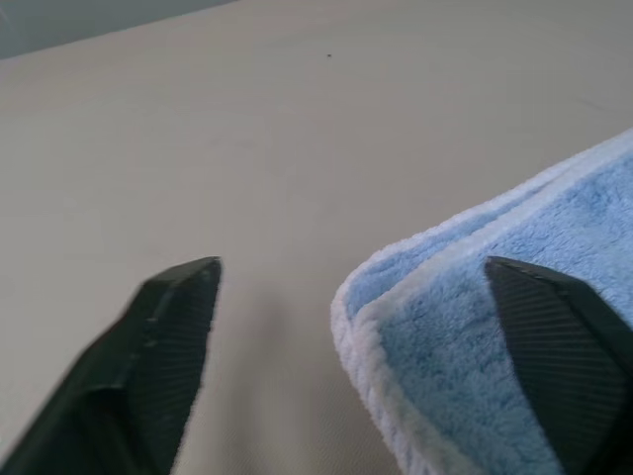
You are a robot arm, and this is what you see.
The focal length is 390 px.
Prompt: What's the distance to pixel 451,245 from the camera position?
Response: 12.9 centimeters from the camera.

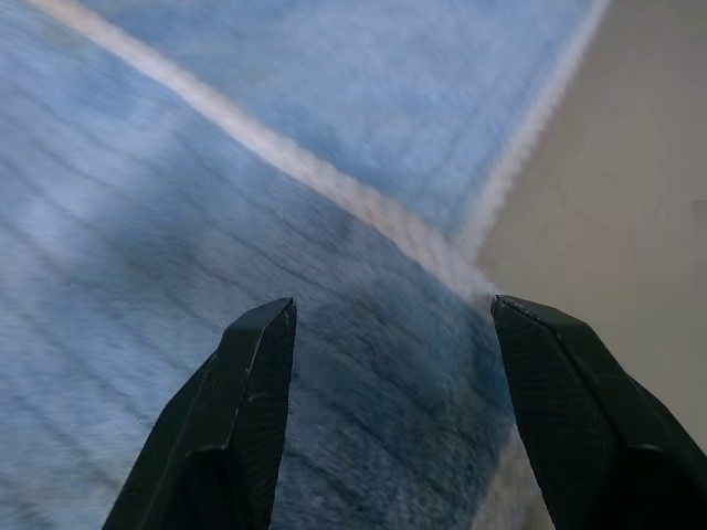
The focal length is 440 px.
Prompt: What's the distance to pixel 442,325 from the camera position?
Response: 10.9 centimeters from the camera.

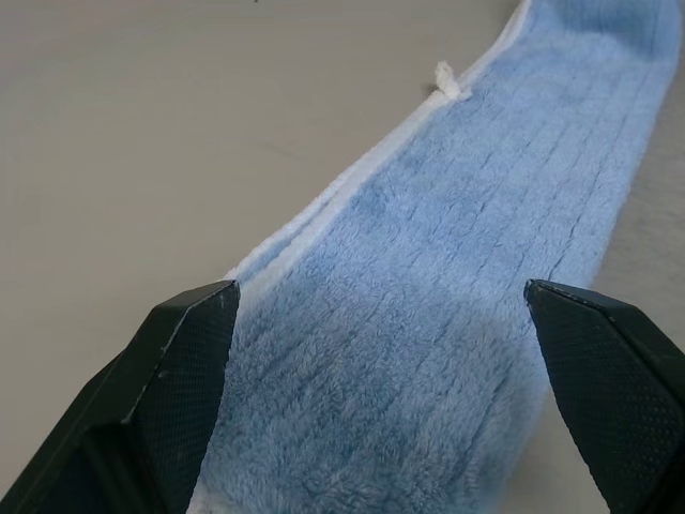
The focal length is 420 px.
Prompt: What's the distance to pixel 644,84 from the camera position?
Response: 23.0 centimeters from the camera.

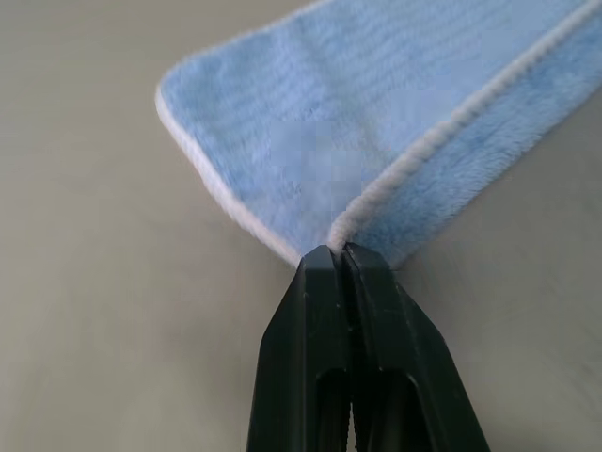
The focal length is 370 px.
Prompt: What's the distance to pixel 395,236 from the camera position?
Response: 11.1 centimeters from the camera.

